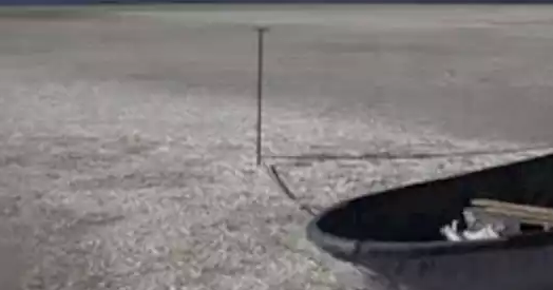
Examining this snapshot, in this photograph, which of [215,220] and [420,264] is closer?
[420,264]

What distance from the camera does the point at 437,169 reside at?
9972 mm

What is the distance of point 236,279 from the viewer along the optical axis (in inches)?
257

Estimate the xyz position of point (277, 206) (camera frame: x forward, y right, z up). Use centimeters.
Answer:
(845, 1, -44)

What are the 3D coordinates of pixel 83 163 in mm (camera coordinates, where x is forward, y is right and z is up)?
(10331, -1677, -165)

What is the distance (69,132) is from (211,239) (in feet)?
17.4

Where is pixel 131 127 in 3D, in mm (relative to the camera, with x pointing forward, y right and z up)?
(12674, -1553, 193)

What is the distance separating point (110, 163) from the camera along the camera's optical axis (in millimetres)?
10300

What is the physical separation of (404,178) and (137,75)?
10637 millimetres

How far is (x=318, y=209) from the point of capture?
8.31 m

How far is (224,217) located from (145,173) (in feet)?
6.13

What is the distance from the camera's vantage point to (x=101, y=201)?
28.5 ft

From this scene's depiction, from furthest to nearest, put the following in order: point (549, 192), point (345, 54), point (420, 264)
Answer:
1. point (345, 54)
2. point (549, 192)
3. point (420, 264)

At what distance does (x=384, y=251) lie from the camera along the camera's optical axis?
4.94m

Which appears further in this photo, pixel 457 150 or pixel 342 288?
pixel 457 150

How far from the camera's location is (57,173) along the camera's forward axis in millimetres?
9899

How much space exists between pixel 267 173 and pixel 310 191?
86cm

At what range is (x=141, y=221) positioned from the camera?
7981 mm

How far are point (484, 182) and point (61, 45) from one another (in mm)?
23224

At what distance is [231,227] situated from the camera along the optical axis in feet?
25.6

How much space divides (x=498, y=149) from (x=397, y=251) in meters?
6.35

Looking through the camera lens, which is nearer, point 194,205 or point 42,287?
point 42,287

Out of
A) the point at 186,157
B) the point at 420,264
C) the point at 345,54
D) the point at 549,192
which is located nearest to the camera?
the point at 420,264
